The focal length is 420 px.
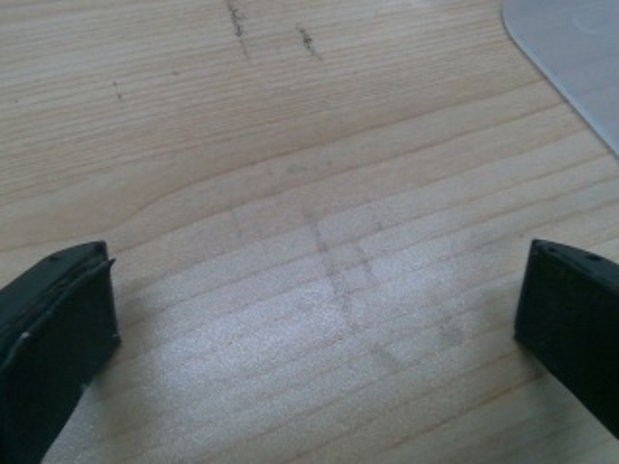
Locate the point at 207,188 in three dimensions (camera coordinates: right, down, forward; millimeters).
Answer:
(-28, -12, 114)

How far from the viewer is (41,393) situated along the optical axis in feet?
0.198

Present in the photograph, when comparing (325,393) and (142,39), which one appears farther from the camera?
(142,39)

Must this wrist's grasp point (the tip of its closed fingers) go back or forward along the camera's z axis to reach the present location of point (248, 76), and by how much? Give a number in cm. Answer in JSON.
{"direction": "forward", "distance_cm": 1.8}

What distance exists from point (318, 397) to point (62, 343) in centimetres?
5.5

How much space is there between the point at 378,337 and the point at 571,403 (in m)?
0.044

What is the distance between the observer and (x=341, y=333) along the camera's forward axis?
0.331 feet

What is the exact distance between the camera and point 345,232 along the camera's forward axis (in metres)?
0.112

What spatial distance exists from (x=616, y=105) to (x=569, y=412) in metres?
0.095

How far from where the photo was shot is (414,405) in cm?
9.6

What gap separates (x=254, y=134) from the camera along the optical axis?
4.83 inches

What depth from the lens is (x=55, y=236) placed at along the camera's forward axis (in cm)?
10.5

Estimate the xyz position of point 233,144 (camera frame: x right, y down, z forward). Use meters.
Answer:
(-0.022, -0.026, 0.121)

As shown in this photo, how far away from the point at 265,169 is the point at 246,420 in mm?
65

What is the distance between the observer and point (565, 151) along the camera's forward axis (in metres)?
0.128

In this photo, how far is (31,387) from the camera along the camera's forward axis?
5.8cm

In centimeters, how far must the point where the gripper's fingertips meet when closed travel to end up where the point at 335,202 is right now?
1.8

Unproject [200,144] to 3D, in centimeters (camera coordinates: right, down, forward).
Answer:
(-3.2, -2.6, 12.0)

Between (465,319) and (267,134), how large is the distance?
7.3 centimetres

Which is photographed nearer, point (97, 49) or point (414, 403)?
point (414, 403)

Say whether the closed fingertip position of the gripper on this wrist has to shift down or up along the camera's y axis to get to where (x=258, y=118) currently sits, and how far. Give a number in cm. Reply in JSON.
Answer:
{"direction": "up", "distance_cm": 4.1}

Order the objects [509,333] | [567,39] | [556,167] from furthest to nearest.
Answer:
1. [567,39]
2. [556,167]
3. [509,333]

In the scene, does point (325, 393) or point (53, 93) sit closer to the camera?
point (325, 393)

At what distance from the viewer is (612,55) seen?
146 millimetres

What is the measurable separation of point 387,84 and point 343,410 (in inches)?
3.81

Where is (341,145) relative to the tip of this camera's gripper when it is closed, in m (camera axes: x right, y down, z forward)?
(0.010, -0.033, 0.009)

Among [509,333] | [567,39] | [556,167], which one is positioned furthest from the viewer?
[567,39]
